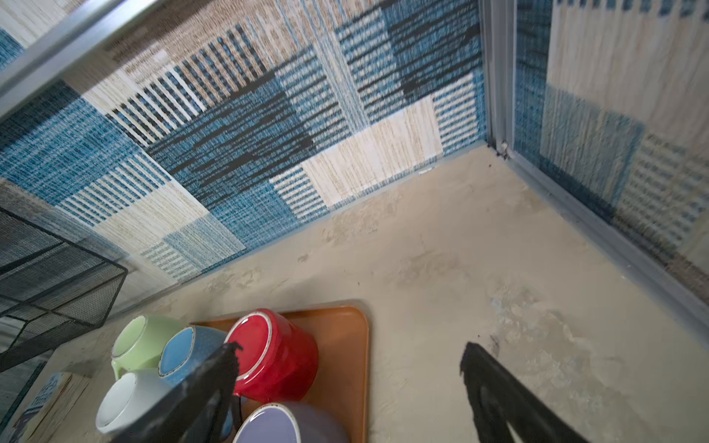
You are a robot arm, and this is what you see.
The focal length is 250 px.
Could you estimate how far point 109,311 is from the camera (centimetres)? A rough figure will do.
around 47 centimetres
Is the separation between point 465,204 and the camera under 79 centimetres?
yes
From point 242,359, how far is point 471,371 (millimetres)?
around 260 millimetres
